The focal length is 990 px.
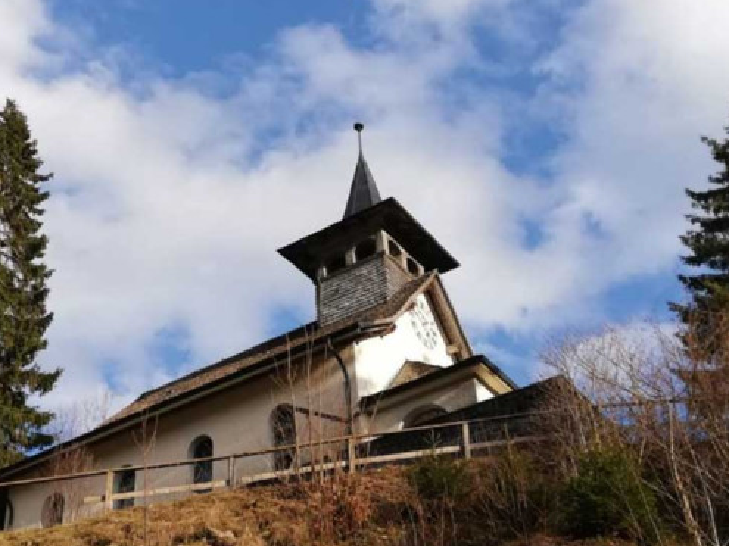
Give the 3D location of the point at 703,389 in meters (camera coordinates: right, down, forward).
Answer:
(5.55, 1.91, 16.87)

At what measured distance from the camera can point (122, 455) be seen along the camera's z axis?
2785 cm

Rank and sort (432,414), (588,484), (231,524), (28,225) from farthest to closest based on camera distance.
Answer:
(28,225)
(432,414)
(231,524)
(588,484)

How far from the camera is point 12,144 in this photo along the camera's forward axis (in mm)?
37440

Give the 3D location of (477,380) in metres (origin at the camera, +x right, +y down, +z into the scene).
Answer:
(2.67, 2.56, 23.98)

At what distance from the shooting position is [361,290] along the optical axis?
1211 inches

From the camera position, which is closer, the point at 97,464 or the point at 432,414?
the point at 432,414

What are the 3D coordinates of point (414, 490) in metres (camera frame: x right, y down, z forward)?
(0.88, 3.97, 18.31)

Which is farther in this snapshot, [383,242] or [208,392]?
[383,242]

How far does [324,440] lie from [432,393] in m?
4.02

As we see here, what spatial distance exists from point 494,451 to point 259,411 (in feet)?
27.1

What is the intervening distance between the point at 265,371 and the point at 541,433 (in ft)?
28.7

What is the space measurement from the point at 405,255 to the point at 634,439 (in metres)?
15.7

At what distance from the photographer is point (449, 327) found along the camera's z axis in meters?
31.9

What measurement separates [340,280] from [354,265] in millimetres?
675

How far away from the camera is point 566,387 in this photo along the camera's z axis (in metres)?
18.8

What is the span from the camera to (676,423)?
53.4ft

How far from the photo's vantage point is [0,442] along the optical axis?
30794mm

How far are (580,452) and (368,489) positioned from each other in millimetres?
4220

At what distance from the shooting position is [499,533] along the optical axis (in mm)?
16940

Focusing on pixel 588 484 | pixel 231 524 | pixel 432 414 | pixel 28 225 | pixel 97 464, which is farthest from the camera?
pixel 28 225

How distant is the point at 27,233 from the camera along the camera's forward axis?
35.7m

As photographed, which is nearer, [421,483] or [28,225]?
[421,483]
